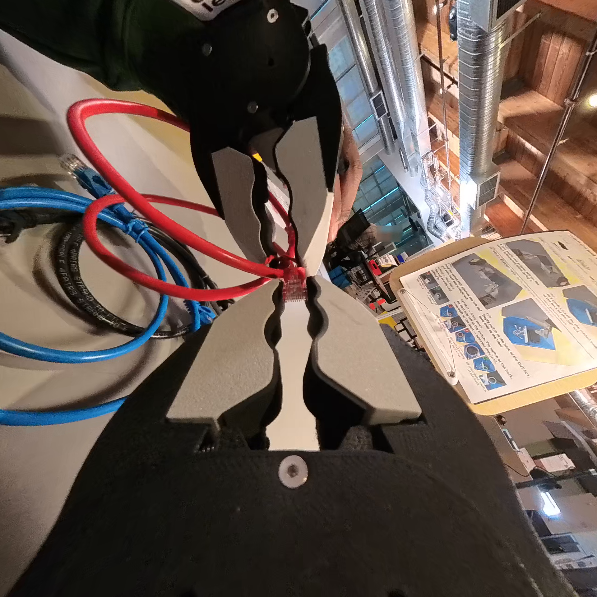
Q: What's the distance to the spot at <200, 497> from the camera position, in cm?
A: 4.6 cm
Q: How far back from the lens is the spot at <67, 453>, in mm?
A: 123 mm
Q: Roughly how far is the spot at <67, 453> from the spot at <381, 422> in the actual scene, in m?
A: 0.154 m
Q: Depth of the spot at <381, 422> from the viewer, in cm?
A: 6.3 cm
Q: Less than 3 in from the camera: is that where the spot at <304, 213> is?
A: nope
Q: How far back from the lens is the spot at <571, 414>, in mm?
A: 4199 mm
